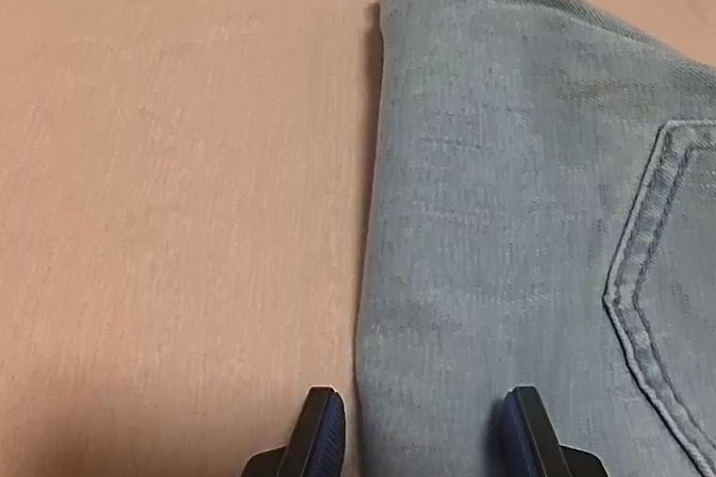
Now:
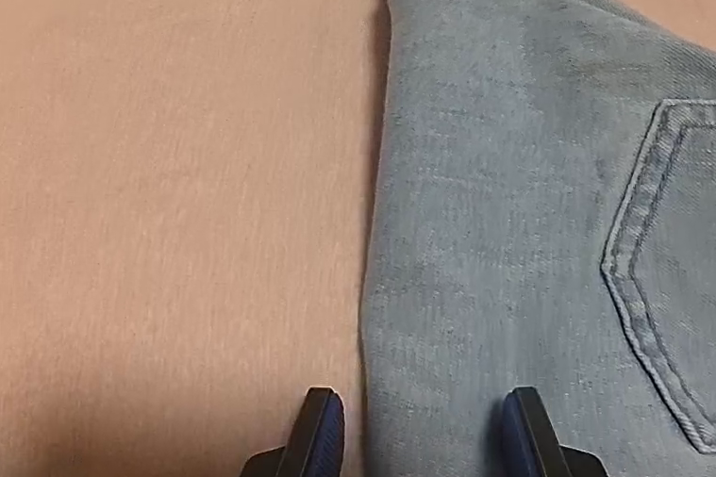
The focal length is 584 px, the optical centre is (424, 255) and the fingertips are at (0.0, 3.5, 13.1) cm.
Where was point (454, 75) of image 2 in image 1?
[448, 103]
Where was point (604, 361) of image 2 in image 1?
[607, 396]
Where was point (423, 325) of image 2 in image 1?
[419, 365]
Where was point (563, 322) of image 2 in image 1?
[564, 357]
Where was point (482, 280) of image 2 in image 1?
[480, 318]
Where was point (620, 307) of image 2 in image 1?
[623, 339]
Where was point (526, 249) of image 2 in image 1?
[526, 282]
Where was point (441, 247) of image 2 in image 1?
[436, 285]
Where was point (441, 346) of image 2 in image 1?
[438, 386]
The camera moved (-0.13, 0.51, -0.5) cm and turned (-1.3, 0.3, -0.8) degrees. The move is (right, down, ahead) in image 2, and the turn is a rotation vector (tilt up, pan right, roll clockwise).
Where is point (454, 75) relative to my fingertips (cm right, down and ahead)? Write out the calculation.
In image 1: (448, 103)
Lens distortion: too large to triangulate
Depth by eye: about 13.8 cm
Right of the camera = (x - centre x) * depth / focal length = (454 - 424) * 13.8 / 584 = 0.7 cm
Down from the camera = (y - centre y) * depth / focal length = (75 - 255) * 13.8 / 584 = -4.3 cm
From the fingertips = (right, down, depth) - fingertips = (0.7, -4.3, 13.8) - (0.0, 3.5, 13.1) = (0.7, -7.8, 0.7) cm
Between the fingers? no
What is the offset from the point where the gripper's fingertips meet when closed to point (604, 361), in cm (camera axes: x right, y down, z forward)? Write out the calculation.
In image 1: (607, 396)
Lens distortion: too large to triangulate
Depth by eye: about 12.6 cm
Right of the camera: about 4.1 cm
Down from the camera: about 2.4 cm
From the fingertips = (right, down, depth) - fingertips = (4.1, 2.4, 12.6) - (0.0, 3.5, 13.1) = (4.1, -1.1, -0.5) cm
Between the fingers? maybe
